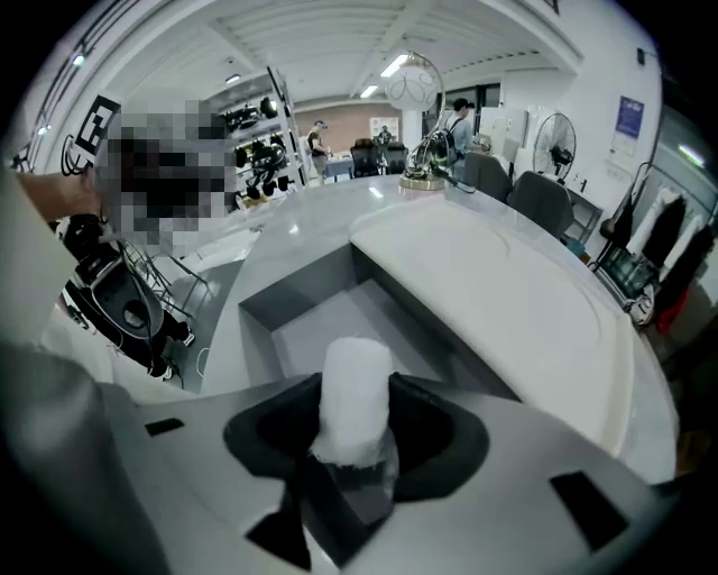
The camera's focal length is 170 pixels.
Would you say the pale desk located at x=294, y=226 lies more than 0.67 m from where the camera is? Answer yes or no. -> no
More than 0.2 m between the camera and the surface at x=339, y=200? Answer yes or no. -> yes
How far away does the open box located at x=294, y=291 sit from the point where this was shot? In m, please. -> 0.155 m
What is the depth value of the surface at x=252, y=348? In m, please. -> 0.114 m
How far into the scene is the surface at x=214, y=356, counting from the camera? In m, please. -> 0.152 m
